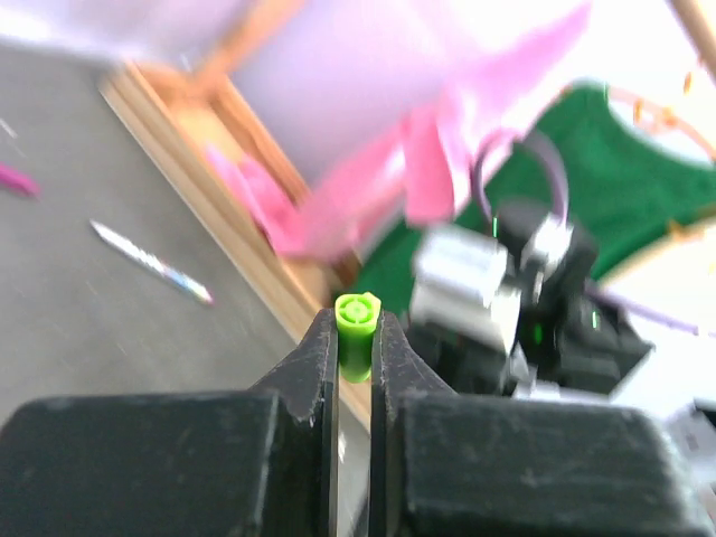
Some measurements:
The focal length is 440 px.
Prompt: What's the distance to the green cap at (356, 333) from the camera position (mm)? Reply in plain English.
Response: Roughly 119 millimeters.

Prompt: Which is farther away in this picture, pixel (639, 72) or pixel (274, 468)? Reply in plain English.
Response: The more distant is pixel (639, 72).

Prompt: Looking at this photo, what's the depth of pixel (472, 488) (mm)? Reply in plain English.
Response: Depth: 30 millimeters.

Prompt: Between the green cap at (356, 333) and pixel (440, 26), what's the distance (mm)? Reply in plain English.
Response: Roughly 699 millimeters in a straight line.

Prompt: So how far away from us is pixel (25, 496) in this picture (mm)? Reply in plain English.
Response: Around 30 millimeters.

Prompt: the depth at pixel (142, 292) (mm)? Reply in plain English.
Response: Pixel (142, 292) sits about 400 millimeters away.

